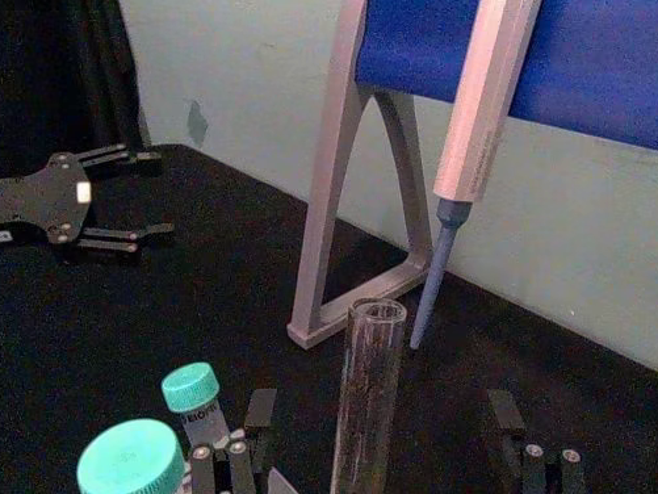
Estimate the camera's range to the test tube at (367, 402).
The camera is 159 mm from the test tube at (367, 402).
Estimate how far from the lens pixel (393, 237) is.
Looks like 562 mm.
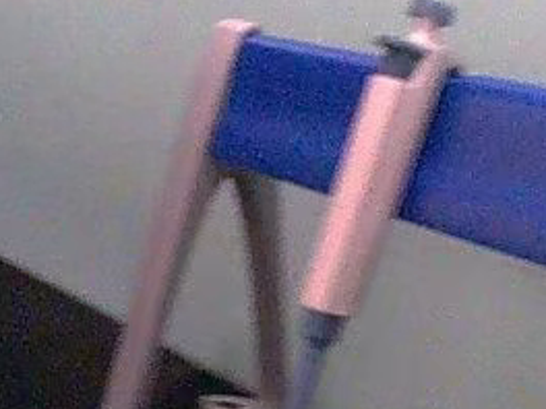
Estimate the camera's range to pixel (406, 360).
The camera is 518 mm from pixel (406, 360).
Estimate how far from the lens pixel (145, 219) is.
Looks like 676 mm.
